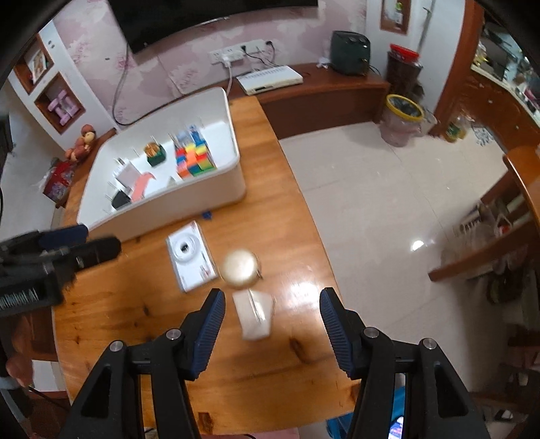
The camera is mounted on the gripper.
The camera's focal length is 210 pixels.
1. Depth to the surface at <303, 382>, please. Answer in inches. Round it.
~8 in
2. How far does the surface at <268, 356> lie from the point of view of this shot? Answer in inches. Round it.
~9 in
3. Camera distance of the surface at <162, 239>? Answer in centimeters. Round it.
~30 cm
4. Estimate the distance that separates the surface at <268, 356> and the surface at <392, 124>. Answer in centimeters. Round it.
~133 cm
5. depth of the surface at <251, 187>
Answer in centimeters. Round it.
~31 cm
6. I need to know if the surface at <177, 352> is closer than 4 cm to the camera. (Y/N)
N
